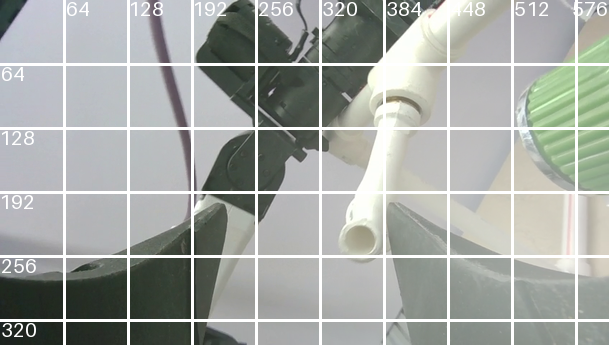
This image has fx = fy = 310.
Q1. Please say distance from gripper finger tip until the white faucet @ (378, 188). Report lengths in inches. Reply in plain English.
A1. Roughly 1.6 in.

